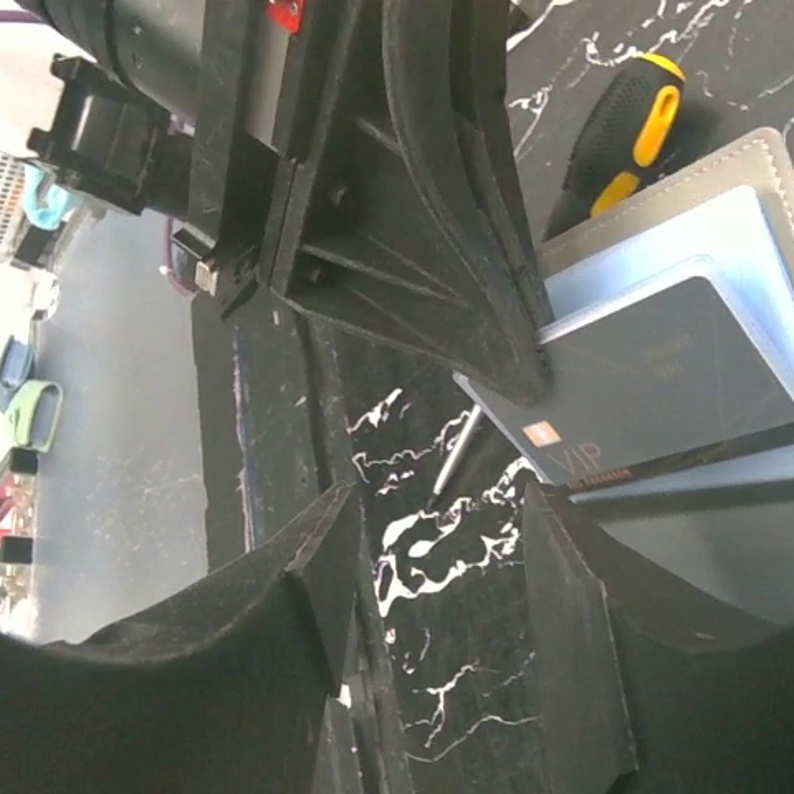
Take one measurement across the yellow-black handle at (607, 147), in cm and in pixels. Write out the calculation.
Real size ≈ 3.2 cm
Edges: (577, 137), (660, 165)
Apparent size = √((660 - 577)² + (165 - 137)²) = 88 px
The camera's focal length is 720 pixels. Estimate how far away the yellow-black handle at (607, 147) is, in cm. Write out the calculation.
Depth = focal length · real size / apparent size = 720 · 3.2 / 88 = 26.2 cm
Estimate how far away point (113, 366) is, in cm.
69.0
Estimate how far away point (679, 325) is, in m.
0.172
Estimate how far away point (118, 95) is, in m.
0.444
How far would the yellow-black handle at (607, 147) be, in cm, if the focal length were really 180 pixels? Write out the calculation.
Depth = focal length · real size / apparent size = 180 · 3.2 / 88 = 6.5 cm
